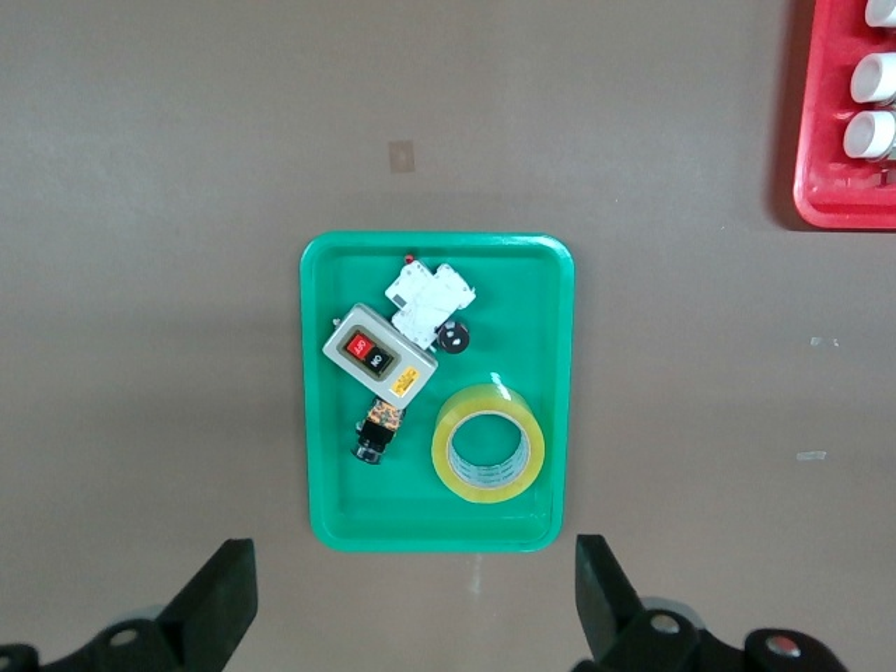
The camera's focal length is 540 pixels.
Operator: Determine whether the gripper is lined up with the tape @ <490, 483> to a tolerance of 5cm. (Y/N)
Robot: N.
Operator: How should I move, left or right, to get my gripper in line with the tray @ <394, 504>?
Robot: left
Operator: In the approach direction, what's the distance between the fingertips and the tape @ <490, 483> (centimetres)?
Robot: 37.2
